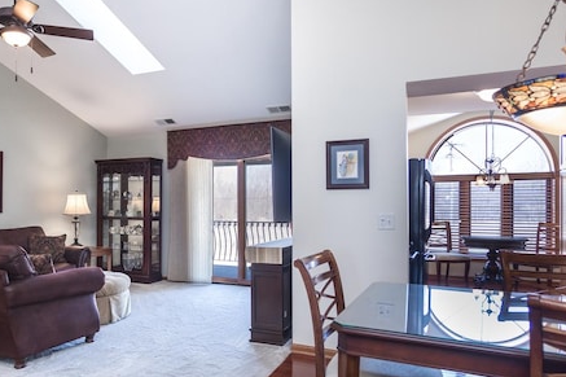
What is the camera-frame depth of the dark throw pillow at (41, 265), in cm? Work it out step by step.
Opposite edges: (28, 254), (54, 271)
Real size across the line of sight ≈ 26.4 cm
Apparent size = √((54 − 28)² + (271 − 254)²) = 31 px
Focal length ≈ 440 px
Depth = focal length × real size ÷ apparent size = 440 × 26.4 ÷ 31 = 374.7 cm
